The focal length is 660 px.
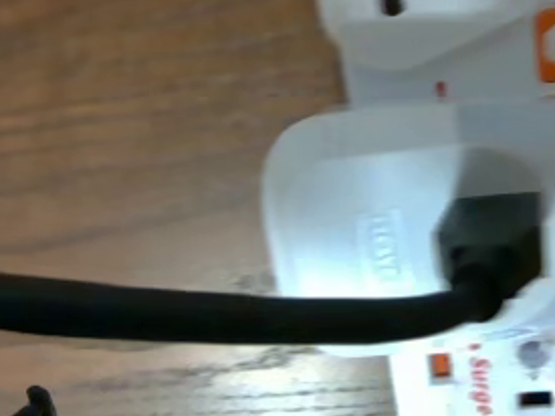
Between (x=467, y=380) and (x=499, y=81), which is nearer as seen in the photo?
(x=499, y=81)

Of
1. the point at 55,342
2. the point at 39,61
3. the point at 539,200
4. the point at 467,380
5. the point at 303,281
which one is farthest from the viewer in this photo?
the point at 55,342

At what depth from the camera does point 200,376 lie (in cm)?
20.8

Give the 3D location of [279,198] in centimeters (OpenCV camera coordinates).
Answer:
(0.1, -0.2, 12.6)

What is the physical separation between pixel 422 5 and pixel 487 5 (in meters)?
0.013

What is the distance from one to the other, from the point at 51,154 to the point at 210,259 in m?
0.055

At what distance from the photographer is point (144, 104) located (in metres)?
0.187

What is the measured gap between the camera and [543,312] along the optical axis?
0.381ft

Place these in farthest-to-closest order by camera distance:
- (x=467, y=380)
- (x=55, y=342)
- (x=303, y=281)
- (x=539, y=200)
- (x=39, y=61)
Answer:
(x=55, y=342) > (x=39, y=61) > (x=467, y=380) > (x=303, y=281) > (x=539, y=200)

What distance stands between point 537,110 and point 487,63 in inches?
1.00

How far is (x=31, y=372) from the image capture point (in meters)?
0.223

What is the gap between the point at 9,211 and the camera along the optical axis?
8.18 inches

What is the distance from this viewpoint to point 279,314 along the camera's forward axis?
2.53 inches

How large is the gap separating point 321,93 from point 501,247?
0.319 ft

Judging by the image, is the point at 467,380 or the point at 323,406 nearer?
the point at 467,380

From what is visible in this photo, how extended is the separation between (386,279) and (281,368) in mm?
87

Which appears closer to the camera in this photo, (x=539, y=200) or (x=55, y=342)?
(x=539, y=200)

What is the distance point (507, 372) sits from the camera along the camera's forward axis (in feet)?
0.505

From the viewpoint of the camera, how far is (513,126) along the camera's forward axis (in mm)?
112

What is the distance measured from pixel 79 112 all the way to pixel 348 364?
0.345 feet

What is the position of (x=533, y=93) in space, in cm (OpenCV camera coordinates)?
(5.6, -2.5, 13.5)

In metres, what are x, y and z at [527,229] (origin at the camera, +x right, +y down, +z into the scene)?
(0.037, 0.003, 0.093)

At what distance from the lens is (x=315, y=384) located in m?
0.199
